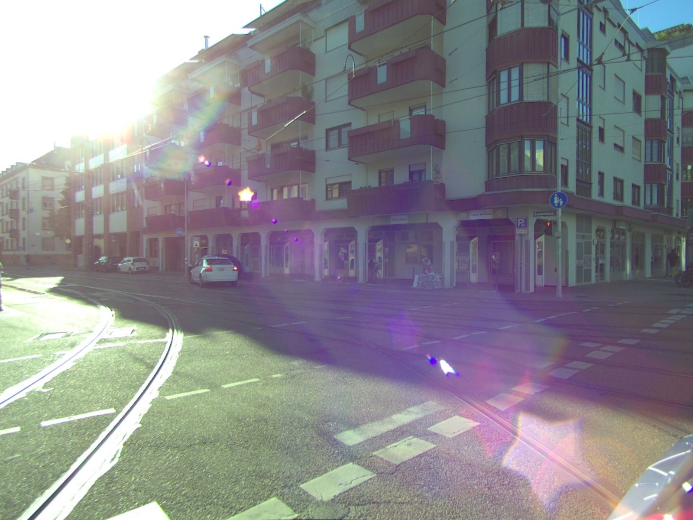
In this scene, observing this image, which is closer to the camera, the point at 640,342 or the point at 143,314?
the point at 640,342

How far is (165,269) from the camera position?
40.4m

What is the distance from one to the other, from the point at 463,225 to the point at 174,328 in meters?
18.0

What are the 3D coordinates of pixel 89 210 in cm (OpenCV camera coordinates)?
(-2763, -511, 4422)

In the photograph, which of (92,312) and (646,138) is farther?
(646,138)

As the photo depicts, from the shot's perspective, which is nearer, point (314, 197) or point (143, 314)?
point (143, 314)

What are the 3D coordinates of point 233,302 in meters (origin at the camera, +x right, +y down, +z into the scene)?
(-3.78, 1.35, 14.10)

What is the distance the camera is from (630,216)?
2461 cm

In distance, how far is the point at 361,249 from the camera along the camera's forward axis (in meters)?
23.1

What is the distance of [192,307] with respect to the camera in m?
12.6

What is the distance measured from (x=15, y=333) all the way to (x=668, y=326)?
13.4 metres

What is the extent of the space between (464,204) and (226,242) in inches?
963

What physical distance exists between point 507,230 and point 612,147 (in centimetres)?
742

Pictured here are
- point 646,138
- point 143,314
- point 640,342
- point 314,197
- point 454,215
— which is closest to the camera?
point 640,342

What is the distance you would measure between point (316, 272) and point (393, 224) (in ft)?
18.4

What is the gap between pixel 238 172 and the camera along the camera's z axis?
29579 mm

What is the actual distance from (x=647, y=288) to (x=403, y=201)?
1042cm

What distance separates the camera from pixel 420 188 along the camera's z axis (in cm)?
1923

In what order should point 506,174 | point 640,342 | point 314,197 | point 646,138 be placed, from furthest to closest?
point 646,138, point 314,197, point 506,174, point 640,342

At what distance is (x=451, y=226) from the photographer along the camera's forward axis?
65.2ft

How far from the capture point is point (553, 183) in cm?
1685

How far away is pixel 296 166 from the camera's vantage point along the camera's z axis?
79.2 ft

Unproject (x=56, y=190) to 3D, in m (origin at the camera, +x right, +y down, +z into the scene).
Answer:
(-47.49, -10.97, 67.26)
